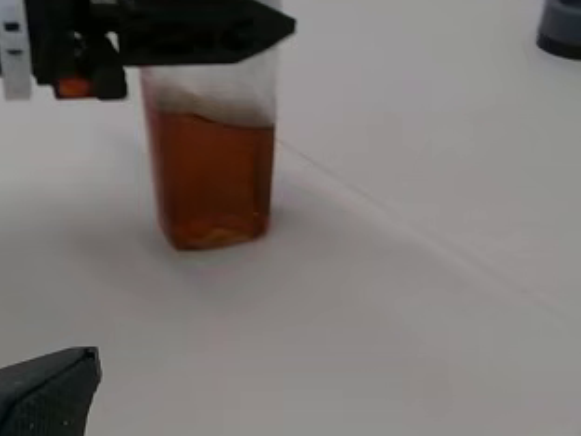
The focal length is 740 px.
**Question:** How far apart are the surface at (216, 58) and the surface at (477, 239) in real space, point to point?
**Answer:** ~166 mm.

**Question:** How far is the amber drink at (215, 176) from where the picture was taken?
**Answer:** ~346 mm.

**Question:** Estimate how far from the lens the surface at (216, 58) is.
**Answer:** ~305 mm.

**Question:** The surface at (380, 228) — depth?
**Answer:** ~388 mm.

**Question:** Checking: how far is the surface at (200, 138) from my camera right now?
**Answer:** ~334 mm.

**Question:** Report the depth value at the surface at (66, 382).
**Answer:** ~87 mm.

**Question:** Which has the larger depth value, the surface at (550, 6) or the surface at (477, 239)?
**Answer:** The surface at (550, 6).

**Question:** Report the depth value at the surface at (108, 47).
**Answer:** ~293 mm.

